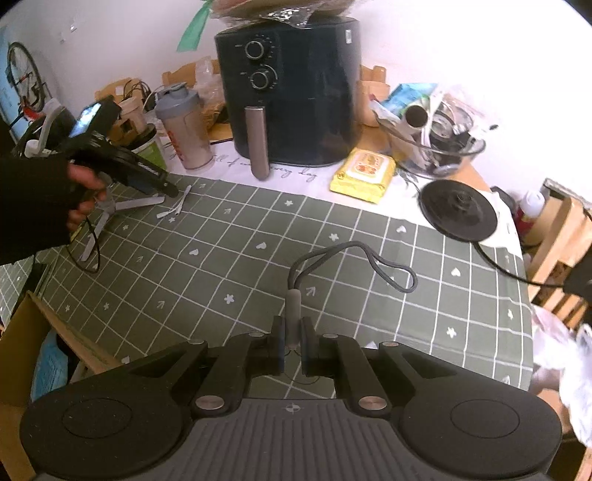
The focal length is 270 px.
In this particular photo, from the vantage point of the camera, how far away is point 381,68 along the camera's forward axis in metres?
0.557

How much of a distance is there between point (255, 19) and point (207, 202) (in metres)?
0.335

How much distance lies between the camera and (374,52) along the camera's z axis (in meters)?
0.545

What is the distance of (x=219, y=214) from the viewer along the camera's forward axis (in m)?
0.468

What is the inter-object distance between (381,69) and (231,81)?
1.306ft

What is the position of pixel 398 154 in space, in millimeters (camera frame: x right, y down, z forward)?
(202, -196, 476)

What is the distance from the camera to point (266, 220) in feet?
1.463

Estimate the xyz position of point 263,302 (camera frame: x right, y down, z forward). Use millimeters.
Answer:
(-37, 58, 356)

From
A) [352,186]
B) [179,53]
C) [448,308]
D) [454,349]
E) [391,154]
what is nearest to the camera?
[454,349]

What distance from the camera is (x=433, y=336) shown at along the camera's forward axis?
300mm

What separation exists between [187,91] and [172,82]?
0.585 m

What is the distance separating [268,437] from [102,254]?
536 millimetres

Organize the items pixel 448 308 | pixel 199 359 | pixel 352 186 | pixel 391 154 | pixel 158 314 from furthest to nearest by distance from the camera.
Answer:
pixel 391 154, pixel 352 186, pixel 158 314, pixel 448 308, pixel 199 359

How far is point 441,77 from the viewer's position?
0.514 metres

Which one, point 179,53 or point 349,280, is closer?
point 349,280

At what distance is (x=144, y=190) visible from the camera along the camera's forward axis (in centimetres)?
35.3

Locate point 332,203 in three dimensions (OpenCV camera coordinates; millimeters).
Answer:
(68, -91, 457)

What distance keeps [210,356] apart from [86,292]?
455 millimetres

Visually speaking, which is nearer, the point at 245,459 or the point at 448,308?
the point at 245,459

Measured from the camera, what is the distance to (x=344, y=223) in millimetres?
427

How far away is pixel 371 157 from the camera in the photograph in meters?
0.473

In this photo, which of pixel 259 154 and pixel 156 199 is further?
pixel 156 199

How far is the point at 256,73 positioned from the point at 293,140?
143 millimetres
